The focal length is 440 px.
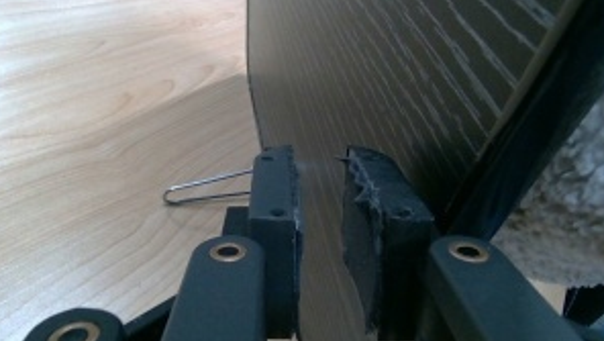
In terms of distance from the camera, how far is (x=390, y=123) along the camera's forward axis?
0.363ft

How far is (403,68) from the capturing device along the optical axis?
10.1 cm

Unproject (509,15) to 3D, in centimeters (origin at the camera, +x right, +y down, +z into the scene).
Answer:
(3.0, -2.3, 6.7)

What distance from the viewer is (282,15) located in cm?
26.0

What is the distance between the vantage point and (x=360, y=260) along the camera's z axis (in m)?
0.093

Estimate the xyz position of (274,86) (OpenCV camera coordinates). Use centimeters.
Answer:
(-1.8, -5.4, 28.9)

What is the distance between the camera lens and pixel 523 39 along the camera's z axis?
0.065 m

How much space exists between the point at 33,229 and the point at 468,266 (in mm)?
228

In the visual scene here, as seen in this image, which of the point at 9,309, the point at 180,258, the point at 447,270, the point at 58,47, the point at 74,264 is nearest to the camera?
the point at 447,270

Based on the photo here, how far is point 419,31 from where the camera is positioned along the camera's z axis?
0.308ft

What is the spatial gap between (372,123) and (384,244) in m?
0.057

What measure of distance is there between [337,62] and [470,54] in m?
0.099

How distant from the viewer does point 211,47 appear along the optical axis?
0.410 m

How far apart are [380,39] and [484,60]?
0.049 m

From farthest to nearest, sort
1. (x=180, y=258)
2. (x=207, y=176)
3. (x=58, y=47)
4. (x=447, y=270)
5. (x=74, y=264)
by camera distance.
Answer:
(x=58, y=47)
(x=207, y=176)
(x=180, y=258)
(x=74, y=264)
(x=447, y=270)

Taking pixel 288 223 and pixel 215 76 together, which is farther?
pixel 215 76

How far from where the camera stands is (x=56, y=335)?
5.7 centimetres

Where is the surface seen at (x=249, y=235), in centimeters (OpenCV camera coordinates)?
(-1.0, 1.2, 8.2)

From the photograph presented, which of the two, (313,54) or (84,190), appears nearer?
(313,54)

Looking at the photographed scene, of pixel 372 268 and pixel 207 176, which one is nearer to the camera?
pixel 372 268

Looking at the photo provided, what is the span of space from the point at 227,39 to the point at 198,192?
0.658 feet

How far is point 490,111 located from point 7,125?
0.927 ft

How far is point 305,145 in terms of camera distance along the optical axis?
0.222 meters
